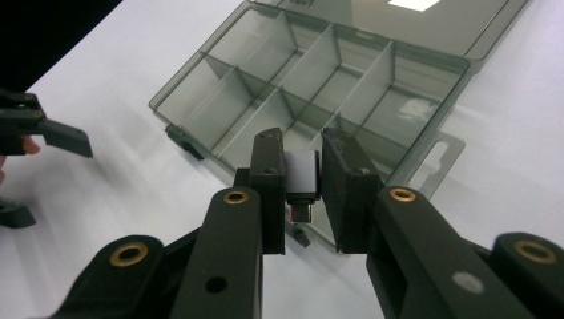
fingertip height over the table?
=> I'd estimate 8.7 cm.
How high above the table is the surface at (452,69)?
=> Its height is 3.5 cm.
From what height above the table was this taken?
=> The camera is at 18.7 cm.
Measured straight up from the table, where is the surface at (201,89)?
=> It's 2.1 cm up.
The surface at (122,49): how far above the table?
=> Its height is 0.0 cm.
